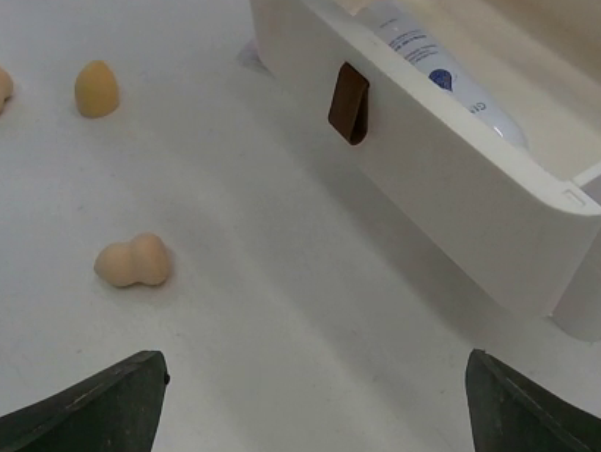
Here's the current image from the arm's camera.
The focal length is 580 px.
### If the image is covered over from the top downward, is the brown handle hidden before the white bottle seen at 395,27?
no

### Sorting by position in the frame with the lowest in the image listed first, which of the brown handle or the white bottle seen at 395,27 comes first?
the brown handle

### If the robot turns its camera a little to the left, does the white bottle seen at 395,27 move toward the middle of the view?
no

